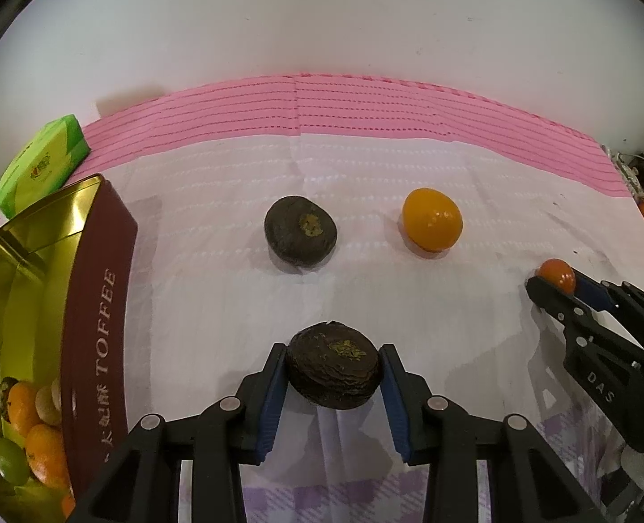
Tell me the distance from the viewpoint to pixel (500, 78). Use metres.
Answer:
Roughly 0.281 m
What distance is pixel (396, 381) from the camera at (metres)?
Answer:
Roughly 0.084 m
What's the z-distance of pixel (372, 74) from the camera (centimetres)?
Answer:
Roughly 30.0 cm
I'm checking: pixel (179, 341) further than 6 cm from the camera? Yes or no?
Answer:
Yes
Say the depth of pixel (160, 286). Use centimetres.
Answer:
Roughly 14.5 cm
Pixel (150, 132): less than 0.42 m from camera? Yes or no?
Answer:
Yes
